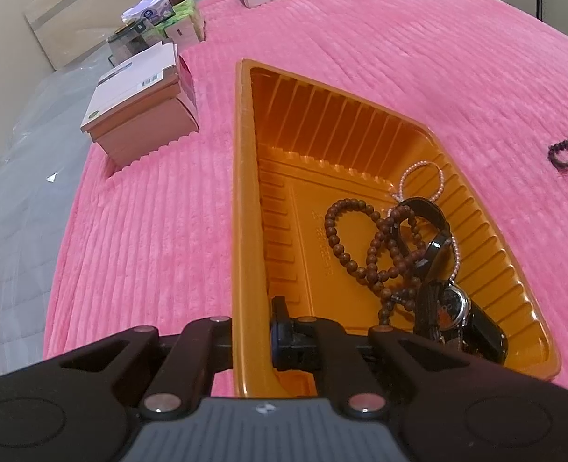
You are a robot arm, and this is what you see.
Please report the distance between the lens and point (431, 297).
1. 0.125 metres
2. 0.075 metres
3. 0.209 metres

3.

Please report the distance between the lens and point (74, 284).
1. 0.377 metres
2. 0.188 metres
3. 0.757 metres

1.

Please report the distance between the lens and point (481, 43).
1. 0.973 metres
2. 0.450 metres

2.

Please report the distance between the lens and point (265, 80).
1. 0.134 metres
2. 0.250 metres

2.

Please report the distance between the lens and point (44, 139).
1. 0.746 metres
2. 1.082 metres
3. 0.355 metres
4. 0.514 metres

1.

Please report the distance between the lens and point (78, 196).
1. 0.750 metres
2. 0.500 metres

2.

